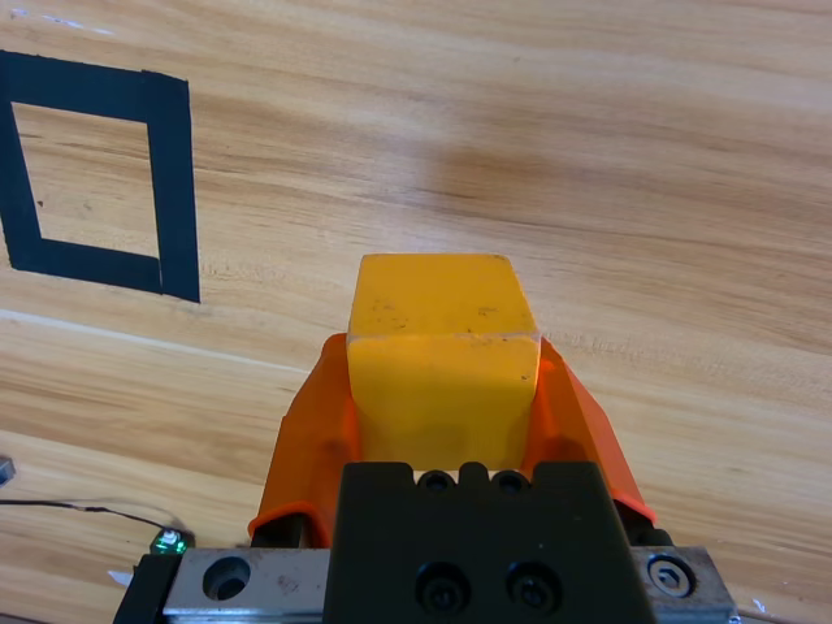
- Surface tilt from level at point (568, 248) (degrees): 0°
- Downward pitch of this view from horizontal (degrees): 62°
